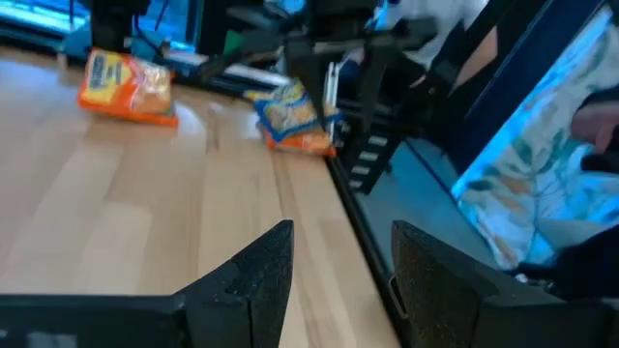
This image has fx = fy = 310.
The surface at (x=523, y=111) and the surface at (x=171, y=151) are 2.38 m apart.
The depth of the surface at (x=457, y=207) is 2.36 m.
The depth gap between the surface at (x=24, y=238) and the farther surface at (x=366, y=273) is 0.10 m.
The camera sees the surface at (x=7, y=87) at a depth of 0.40 m.
The segment joining the surface at (x=7, y=87) and the surface at (x=24, y=238) has a length of 0.27 m.
Between the surface at (x=523, y=111) and the surface at (x=171, y=151), the more distant from the lens is the surface at (x=523, y=111).
The camera sees the surface at (x=448, y=223) at a depth of 2.12 m.
